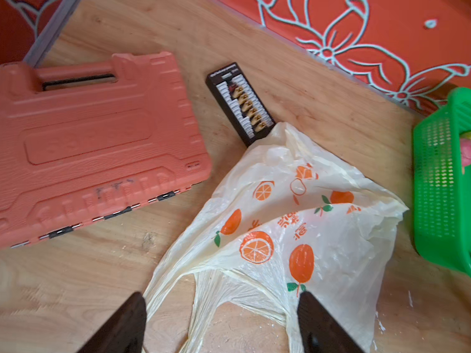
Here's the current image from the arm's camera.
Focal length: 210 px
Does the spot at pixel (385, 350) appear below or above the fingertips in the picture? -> below
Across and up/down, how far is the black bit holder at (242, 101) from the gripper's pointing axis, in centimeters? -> right: 3.7 and up: 3.8
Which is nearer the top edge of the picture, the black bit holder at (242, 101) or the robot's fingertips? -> the black bit holder at (242, 101)
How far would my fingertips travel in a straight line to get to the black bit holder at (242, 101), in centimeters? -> 33.6
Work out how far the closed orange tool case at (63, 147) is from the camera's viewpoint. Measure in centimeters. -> 24.3
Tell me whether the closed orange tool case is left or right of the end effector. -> left
